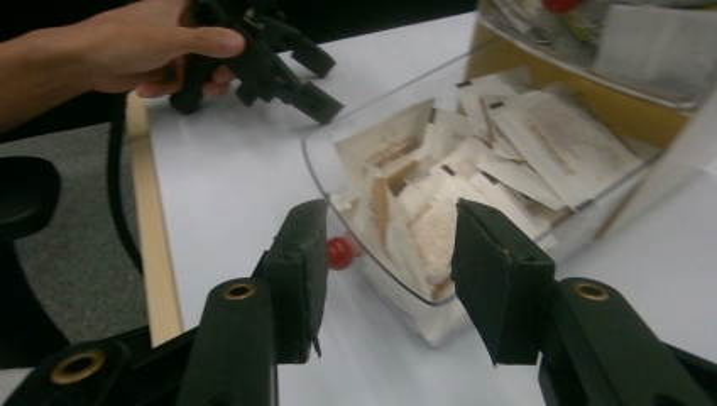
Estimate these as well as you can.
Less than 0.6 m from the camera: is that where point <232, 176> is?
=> yes
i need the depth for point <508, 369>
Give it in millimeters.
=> 178 mm
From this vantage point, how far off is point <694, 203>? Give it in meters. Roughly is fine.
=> 0.25 m
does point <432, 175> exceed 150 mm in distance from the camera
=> yes
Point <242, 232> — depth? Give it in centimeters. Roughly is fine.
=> 24 cm
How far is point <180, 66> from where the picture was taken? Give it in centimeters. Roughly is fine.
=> 30 cm
